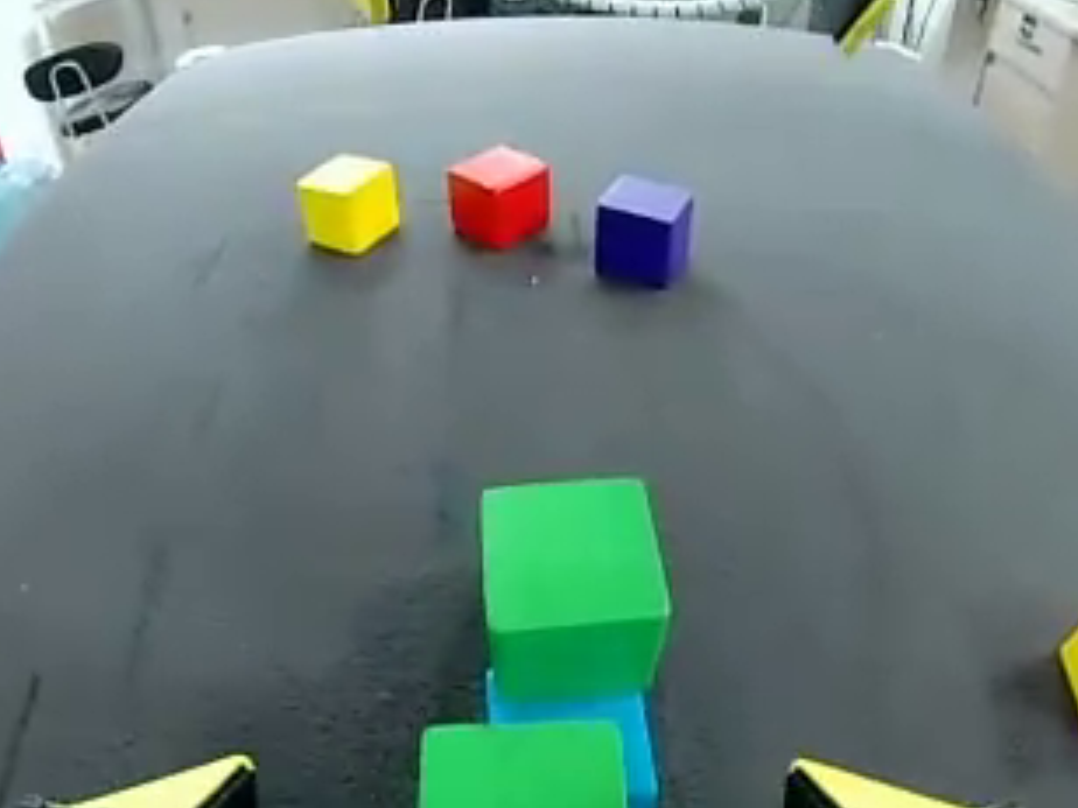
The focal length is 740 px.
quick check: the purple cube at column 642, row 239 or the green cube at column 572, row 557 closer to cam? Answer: the green cube
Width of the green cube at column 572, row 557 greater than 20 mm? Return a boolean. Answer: true
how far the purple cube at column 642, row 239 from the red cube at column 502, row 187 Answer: 60 mm
